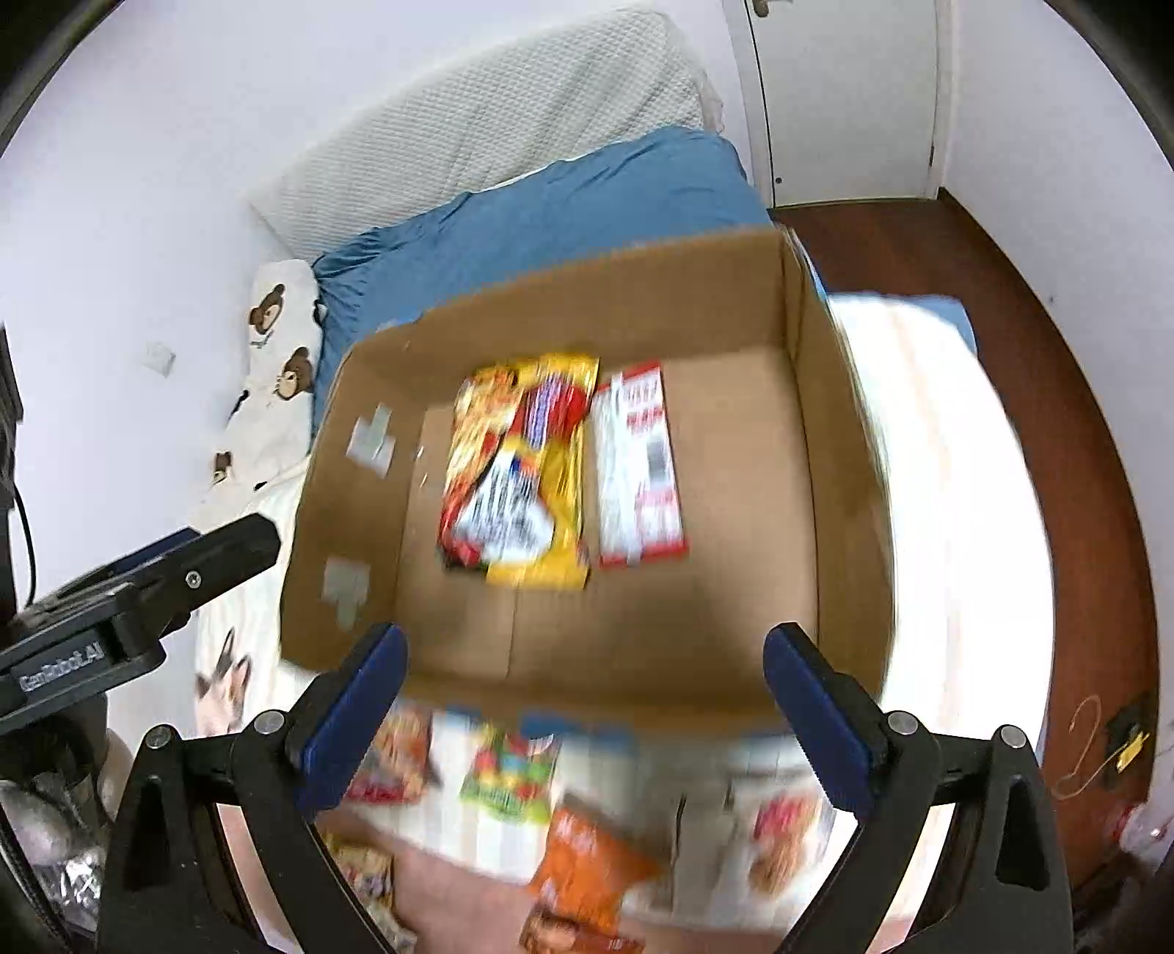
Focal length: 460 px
**Question:** Quick check: is the white-and-red pack less than 4 centimeters wide? Answer yes or no.
**Answer:** no

**Question:** Moving the open cardboard box at pixel 844,470 toward the orange bag at pixel 588,867: is that a move to the left or to the right in this view?
**Answer:** left

**Question:** Down or up in the picture: which way must the green bag at pixel 507,778 go to end up at the bear-print pillow at pixel 272,353?
**Answer:** up

